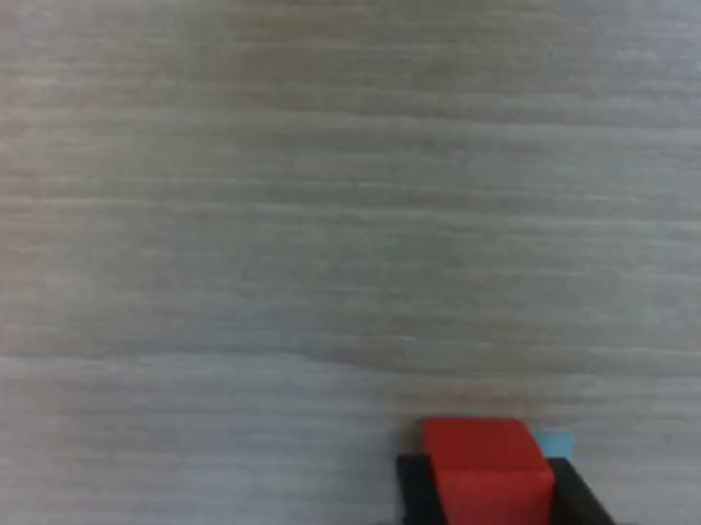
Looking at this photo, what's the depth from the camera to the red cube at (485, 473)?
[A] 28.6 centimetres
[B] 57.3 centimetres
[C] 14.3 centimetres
C
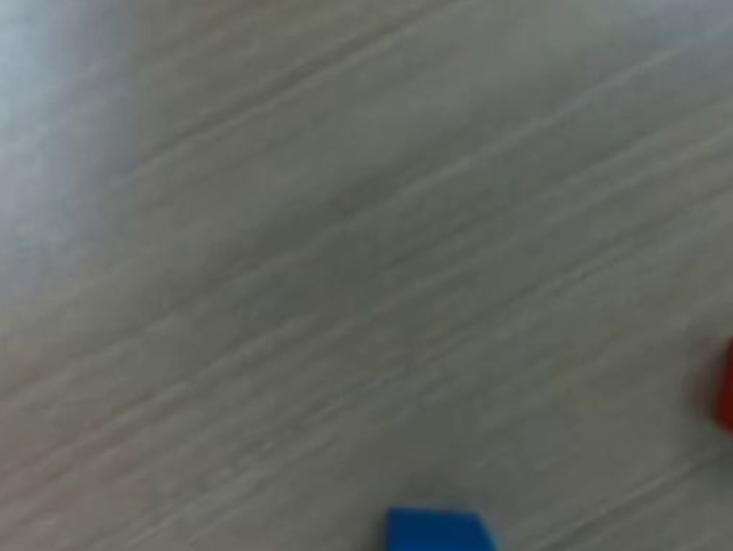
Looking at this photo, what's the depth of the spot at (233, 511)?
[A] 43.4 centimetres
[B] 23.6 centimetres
B
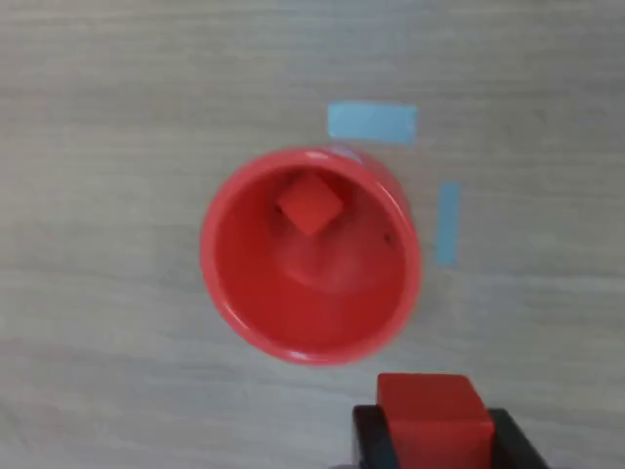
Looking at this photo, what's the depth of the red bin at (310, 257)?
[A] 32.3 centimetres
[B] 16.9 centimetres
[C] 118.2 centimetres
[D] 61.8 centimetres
A
